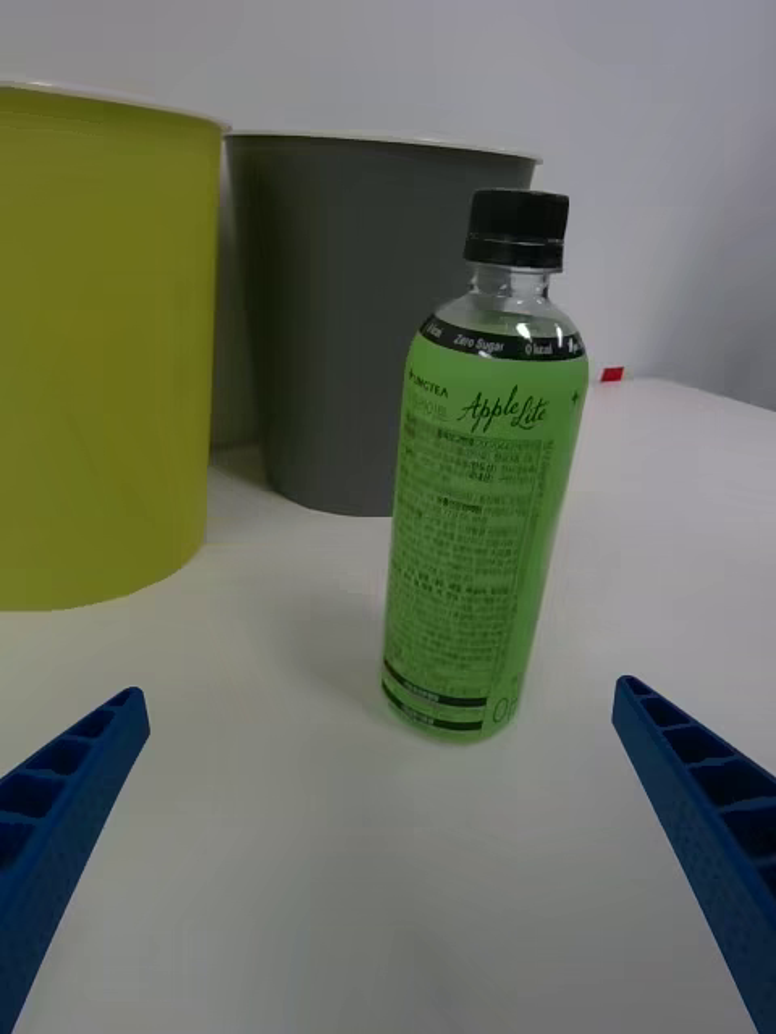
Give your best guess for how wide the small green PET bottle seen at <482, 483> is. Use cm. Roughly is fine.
About 6 cm
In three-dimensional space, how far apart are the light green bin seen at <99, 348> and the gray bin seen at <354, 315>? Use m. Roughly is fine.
About 0.15 m
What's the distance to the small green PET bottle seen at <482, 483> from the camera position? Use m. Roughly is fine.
About 0.21 m
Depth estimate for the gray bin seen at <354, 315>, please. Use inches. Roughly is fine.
About 15 in
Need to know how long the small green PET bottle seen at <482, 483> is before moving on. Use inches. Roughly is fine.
About 8 in
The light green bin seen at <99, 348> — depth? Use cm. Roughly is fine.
About 28 cm
